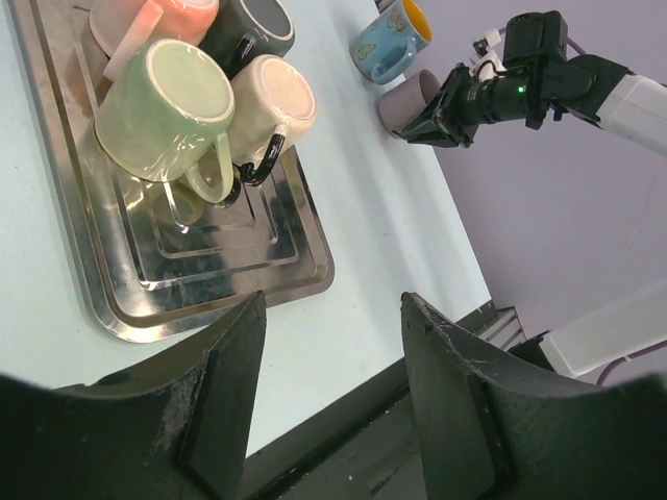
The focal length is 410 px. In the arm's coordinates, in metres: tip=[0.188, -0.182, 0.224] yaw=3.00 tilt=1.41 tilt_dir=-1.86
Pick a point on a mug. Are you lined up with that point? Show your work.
Mug: pixel (168, 109)
Spot straight below the gripper: (125, 378)
Gap right in the image ≈ -0.038 m (as if seen from straight overhead; perspective puts the point's pixel right of the landing spot)
Gap up in the image ≈ 0.172 m
Image right, in the arm's axes = (cos(yaw), sin(yaw)) = (cos(3.00), sin(3.00)) = (-0.990, 0.141)
Image up, in the arm's axes = (-sin(yaw), cos(yaw)) = (-0.141, -0.990)
Move = gap right × image right + gap up × image up = -0.038 × (-0.990, 0.141) + 0.172 × (-0.141, -0.990) = (0.013, -0.176) m
New position = tip + move = (0.188, -0.182) + (0.013, -0.176) = (0.201, -0.358) m
Distance to move = √(0.013² + (-0.176)²) = 0.176 m
Lined up (within 0.02 m)? 0.176 ≥ 0.02, so no
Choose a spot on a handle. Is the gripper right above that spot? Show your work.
Handle: pixel (147, 21)
Spot straight below the gripper: (125, 378)
Gap right in the image ≈ -0.066 m (as if seen from straight overhead; perspective puts the point's pixel right of the landing spot)
Gap up in the image ≈ 0.259 m
Image right, in the arm's axes = (cos(yaw), sin(yaw)) = (cos(3.00), sin(3.00)) = (-0.990, 0.141)
Image up, in the arm's axes = (-sin(yaw), cos(yaw)) = (-0.141, -0.990)
Move = gap right × image right + gap up × image up = -0.066 × (-0.990, 0.141) + 0.259 × (-0.141, -0.990) = (0.029, -0.266) m
New position = tip + move = (0.188, -0.182) + (0.029, -0.266) = (0.217, -0.448) m
Distance to move = √(0.029² + (-0.266)²) = 0.268 m
Lined up (within 0.02 m)? 0.268 ≥ 0.02, so no
